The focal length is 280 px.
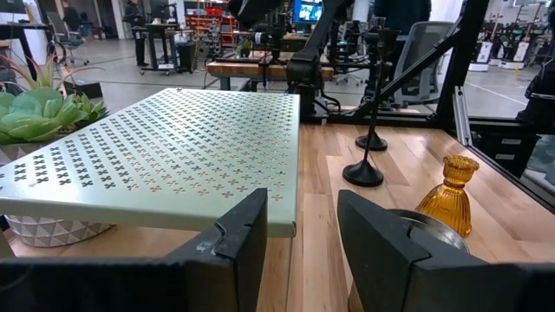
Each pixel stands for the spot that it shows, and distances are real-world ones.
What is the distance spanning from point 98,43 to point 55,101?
652.9cm

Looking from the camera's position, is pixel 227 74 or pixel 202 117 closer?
pixel 202 117

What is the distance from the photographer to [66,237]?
1.058 feet

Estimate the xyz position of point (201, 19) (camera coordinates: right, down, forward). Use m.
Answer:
(-1.400, -2.507, 5.033)

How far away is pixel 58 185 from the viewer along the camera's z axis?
0.614ft

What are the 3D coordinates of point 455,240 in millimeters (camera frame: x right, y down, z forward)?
(137, 64, 216)

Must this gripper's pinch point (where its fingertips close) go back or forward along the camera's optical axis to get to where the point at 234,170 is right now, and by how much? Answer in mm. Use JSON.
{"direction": "forward", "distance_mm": 104}

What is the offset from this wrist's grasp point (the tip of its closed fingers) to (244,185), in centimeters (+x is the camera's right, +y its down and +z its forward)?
(-3.4, -0.1, 8.5)

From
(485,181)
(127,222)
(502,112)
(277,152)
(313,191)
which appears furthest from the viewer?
(502,112)

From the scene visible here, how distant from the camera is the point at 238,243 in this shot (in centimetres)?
6.5

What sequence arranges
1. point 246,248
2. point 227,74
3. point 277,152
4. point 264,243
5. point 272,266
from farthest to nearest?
point 227,74 → point 272,266 → point 277,152 → point 264,243 → point 246,248

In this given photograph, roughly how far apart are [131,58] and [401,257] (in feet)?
21.83

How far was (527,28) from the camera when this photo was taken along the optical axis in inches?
173.33

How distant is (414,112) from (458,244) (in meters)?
0.69

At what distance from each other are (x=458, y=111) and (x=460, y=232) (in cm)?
44.2

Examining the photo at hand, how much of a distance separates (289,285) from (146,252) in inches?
6.64

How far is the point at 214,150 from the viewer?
247mm

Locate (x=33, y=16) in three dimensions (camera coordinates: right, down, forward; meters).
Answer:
(-3.170, -1.838, 3.592)

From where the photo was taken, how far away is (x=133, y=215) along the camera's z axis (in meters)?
0.17

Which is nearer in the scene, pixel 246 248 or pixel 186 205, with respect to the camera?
pixel 246 248

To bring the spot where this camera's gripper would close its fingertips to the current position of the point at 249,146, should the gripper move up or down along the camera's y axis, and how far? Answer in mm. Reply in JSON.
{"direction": "up", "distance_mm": 30}

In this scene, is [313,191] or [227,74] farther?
[227,74]

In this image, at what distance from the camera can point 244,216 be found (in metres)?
0.08

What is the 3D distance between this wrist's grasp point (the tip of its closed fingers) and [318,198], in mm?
331

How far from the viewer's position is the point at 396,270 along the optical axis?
0.07 metres

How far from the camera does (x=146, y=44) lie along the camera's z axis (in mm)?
5585

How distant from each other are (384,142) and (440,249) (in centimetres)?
60.0
